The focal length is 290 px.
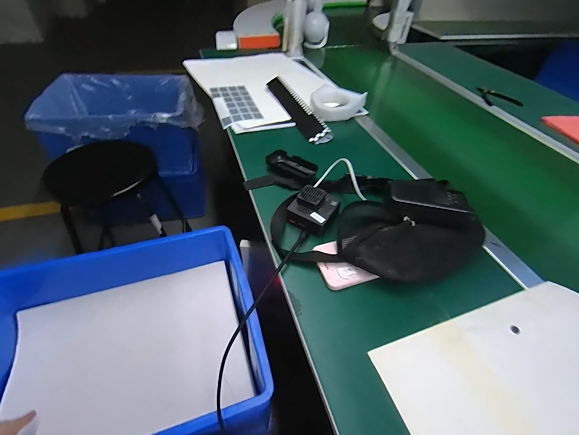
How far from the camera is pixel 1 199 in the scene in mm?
1585

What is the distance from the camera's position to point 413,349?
36.6 centimetres

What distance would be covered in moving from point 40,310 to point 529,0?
2.489m

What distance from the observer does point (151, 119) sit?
109.9 centimetres

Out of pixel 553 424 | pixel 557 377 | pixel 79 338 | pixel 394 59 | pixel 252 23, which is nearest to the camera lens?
pixel 553 424

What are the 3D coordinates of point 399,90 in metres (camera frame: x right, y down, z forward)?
(0.511, -0.593, 1.341)

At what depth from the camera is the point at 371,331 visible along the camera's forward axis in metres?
0.382

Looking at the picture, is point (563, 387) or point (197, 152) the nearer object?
point (563, 387)

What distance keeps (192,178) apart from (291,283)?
108.3 centimetres

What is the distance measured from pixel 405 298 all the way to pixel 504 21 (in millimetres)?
2047

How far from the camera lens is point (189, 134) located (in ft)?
4.211

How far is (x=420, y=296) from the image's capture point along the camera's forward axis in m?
0.424

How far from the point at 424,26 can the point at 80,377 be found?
2303mm

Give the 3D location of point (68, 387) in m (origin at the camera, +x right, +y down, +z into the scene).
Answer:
(-0.474, 0.365, 0.619)

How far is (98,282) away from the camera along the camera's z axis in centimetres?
70.4

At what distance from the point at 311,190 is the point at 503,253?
353 mm

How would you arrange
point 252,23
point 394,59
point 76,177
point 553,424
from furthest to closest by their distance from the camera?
point 252,23
point 394,59
point 76,177
point 553,424

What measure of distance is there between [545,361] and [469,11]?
204.5cm

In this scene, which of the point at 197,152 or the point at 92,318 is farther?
the point at 197,152

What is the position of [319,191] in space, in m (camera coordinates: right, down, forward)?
(0.054, -0.046, 0.509)

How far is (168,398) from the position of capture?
0.642m

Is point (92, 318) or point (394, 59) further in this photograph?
point (394, 59)

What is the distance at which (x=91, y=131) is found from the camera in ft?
3.553
